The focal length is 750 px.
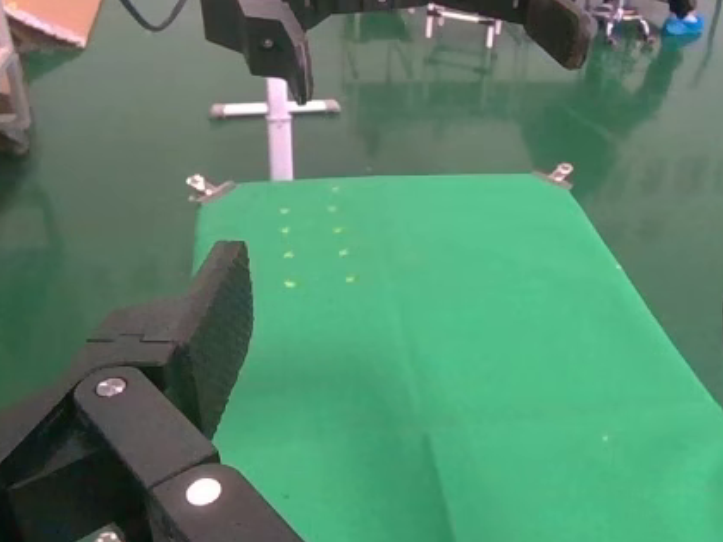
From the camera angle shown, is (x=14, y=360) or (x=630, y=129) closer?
(x=14, y=360)

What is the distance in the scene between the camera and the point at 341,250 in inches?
46.02

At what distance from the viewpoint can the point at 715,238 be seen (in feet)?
8.103

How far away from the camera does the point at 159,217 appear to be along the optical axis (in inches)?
99.38

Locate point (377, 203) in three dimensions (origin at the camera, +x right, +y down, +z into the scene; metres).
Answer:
(0.031, -0.115, 1.281)

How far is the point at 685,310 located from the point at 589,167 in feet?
2.951

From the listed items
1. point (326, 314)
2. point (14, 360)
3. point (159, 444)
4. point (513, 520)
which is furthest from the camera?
point (14, 360)

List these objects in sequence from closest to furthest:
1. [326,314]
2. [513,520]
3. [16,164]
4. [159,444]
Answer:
1. [159,444]
2. [513,520]
3. [326,314]
4. [16,164]

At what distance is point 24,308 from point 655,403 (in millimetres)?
1821

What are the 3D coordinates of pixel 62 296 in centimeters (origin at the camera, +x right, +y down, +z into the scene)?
(-82.4, 6.8, 220.5)

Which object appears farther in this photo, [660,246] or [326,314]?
[660,246]

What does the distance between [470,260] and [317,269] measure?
22.8 centimetres

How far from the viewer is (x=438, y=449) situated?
2.728 ft

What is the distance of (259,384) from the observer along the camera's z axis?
93.4cm

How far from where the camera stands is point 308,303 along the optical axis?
106.4 cm

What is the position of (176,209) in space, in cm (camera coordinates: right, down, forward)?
(-60.7, -21.0, 257.4)

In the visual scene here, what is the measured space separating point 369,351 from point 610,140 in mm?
2450

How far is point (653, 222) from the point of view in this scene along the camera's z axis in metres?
2.559

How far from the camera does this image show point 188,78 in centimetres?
347.7

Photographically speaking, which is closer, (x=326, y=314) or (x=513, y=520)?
(x=513, y=520)

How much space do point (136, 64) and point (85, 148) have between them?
0.883 metres

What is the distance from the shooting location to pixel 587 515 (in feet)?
2.443

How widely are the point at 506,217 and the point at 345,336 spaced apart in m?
0.373
